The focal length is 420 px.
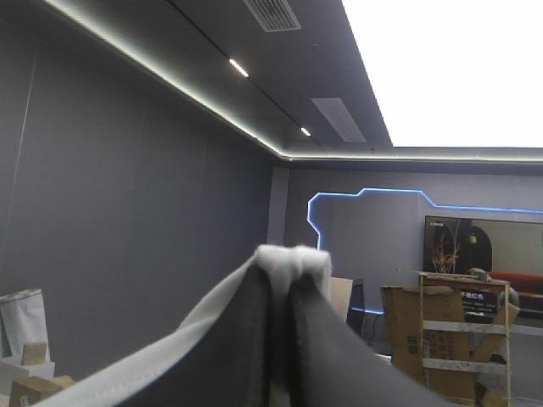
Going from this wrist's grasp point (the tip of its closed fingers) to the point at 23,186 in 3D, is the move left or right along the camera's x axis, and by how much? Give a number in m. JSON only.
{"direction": "left", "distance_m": 1.557}

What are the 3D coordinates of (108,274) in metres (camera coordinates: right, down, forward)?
(-1.290, 0.719, 3.346)

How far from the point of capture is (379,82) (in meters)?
3.211

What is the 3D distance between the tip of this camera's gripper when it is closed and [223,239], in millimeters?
5145

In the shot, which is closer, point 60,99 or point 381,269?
point 60,99

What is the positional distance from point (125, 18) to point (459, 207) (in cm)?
487.3

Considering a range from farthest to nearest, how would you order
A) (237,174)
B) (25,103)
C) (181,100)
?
(237,174) → (181,100) → (25,103)

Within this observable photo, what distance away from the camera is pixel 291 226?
6700mm

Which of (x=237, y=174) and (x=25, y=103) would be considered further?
(x=237, y=174)

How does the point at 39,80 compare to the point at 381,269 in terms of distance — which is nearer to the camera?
the point at 39,80

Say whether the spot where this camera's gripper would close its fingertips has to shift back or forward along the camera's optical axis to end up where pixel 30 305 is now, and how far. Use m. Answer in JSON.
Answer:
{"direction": "forward", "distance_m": 2.458}

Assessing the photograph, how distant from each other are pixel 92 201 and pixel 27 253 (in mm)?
640

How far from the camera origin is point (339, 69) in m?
3.197

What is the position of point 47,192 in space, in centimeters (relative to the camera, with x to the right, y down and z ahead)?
(-149.4, 5.5, 282.4)

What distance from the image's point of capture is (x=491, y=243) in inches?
215.31

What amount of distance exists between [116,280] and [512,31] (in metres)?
3.254

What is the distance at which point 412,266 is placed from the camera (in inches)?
227.96

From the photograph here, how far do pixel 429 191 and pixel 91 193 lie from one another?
4598 millimetres

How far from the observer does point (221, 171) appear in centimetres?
517.4

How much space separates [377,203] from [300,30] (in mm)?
4068

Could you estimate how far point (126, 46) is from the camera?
3123mm

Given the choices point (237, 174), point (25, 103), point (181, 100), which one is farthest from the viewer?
point (237, 174)

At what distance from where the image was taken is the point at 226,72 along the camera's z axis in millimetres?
3480

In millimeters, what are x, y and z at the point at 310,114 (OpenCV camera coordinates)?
(422, -734, 4402)

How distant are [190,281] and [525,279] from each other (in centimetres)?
404.5

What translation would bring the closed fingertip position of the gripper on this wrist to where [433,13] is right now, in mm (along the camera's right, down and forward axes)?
(863, -933, 2118)

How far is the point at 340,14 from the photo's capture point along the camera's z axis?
2.449 metres
